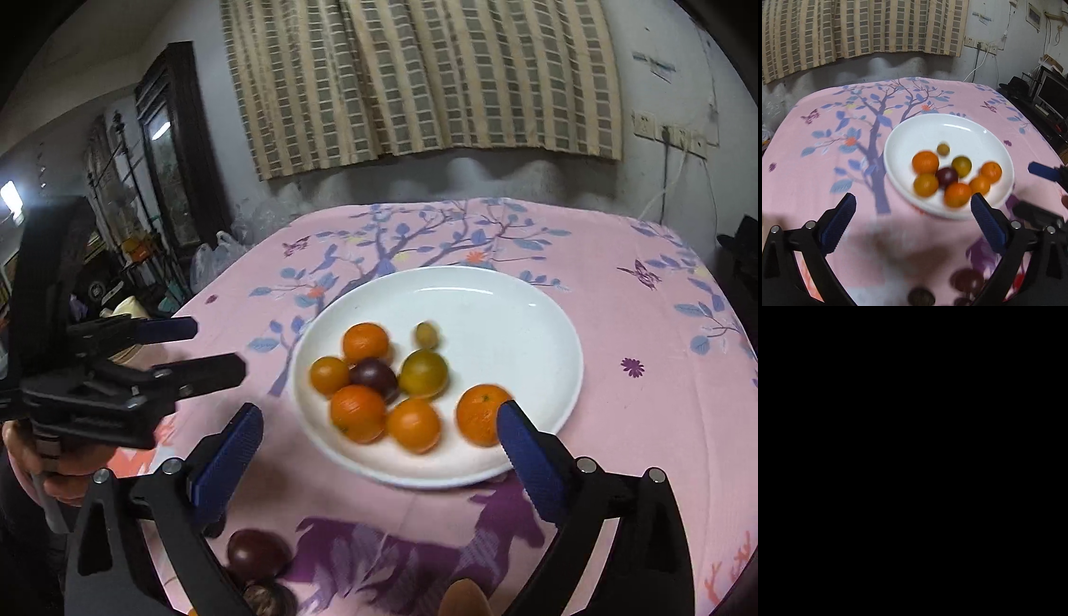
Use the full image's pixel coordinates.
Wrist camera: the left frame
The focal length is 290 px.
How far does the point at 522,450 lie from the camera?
0.084 meters

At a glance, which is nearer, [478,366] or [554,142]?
[478,366]

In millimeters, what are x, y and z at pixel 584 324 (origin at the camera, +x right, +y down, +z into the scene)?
(215, 1, 253)

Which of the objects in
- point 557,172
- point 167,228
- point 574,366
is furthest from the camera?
point 167,228

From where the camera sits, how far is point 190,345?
0.368 meters

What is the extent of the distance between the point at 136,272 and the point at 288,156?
2.554m

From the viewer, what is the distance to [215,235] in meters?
1.382

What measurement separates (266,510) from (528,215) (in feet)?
1.882

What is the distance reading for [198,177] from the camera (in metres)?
1.173

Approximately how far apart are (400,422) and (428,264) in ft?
0.873

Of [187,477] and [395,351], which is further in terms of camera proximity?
[395,351]

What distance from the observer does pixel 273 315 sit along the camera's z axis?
38.4 centimetres

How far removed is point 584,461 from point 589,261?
0.381 meters

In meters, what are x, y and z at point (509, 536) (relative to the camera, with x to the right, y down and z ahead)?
(0.081, 0.134, 0.133)

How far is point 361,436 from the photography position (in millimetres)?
191

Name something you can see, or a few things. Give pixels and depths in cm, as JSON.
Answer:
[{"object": "dark purple plum", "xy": [373, 377], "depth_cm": 21.5}, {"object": "white plate", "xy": [497, 284], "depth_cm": 30.0}, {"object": "greenish fruit", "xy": [423, 374], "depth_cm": 21.4}]

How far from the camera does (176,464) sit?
0.064m

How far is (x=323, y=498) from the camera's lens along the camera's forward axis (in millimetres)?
181
